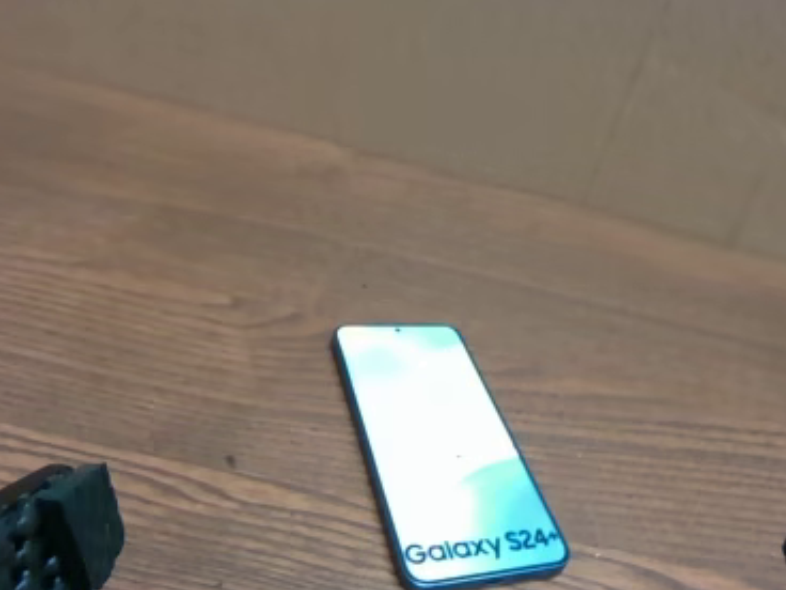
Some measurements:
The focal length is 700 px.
In a straight line, how far is the phone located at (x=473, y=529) from the fingertips, in centimetres?
=> About 21.2 cm.
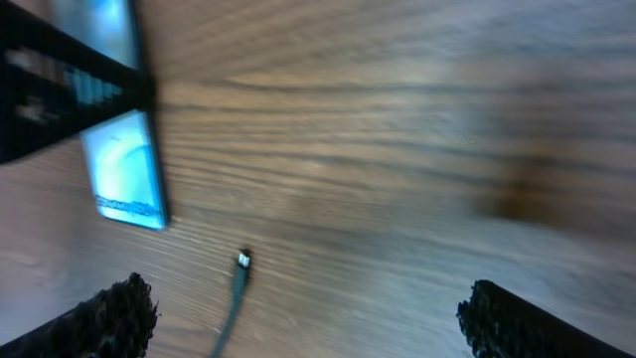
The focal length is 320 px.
In a straight line, how far is the phone from the fingertips, in centimetres?
=> About 21.4 cm.
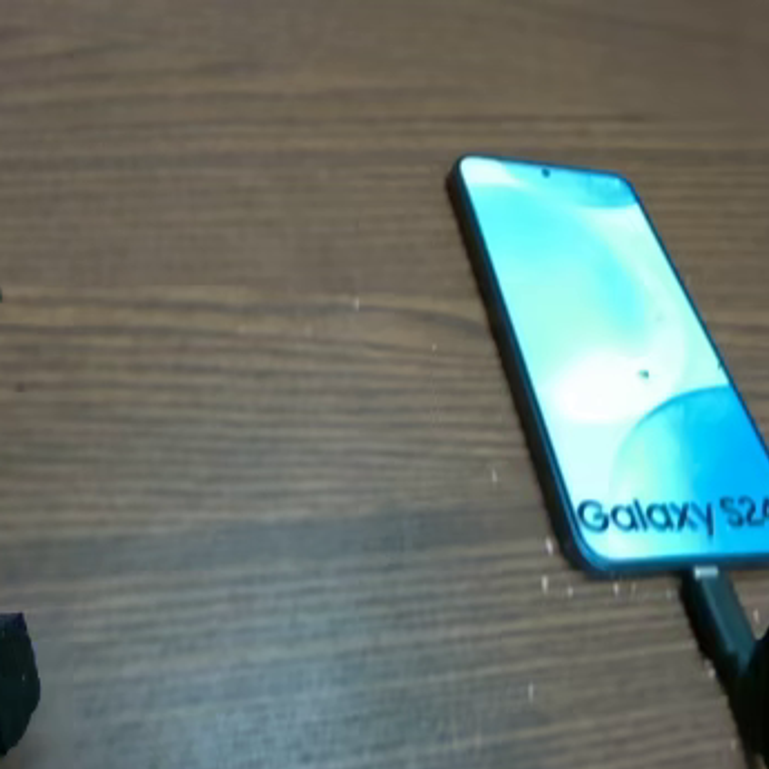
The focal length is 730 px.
In a straight line, how far is the phone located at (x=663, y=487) from the fingertips, in centimetres?
=> About 13.1 cm.
